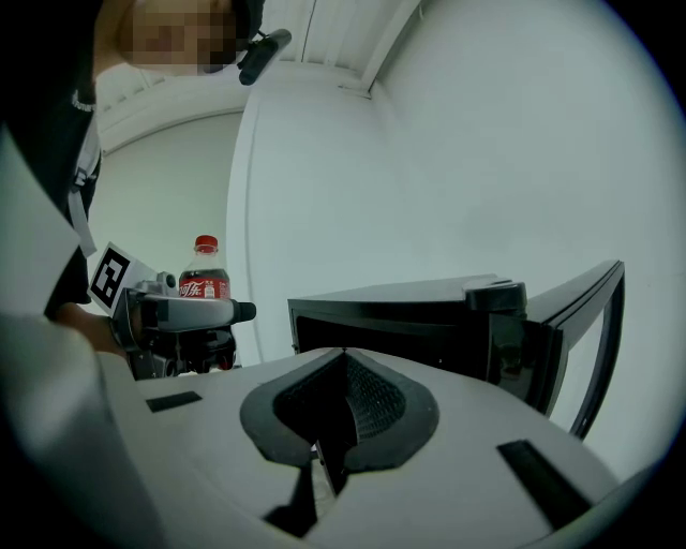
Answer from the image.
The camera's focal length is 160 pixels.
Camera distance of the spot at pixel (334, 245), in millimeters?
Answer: ~811 mm
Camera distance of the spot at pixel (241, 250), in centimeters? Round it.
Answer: ~67 cm
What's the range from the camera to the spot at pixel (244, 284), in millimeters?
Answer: ~669 mm
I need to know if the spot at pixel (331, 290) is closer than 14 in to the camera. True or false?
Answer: False
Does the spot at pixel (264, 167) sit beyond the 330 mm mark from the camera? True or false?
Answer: True
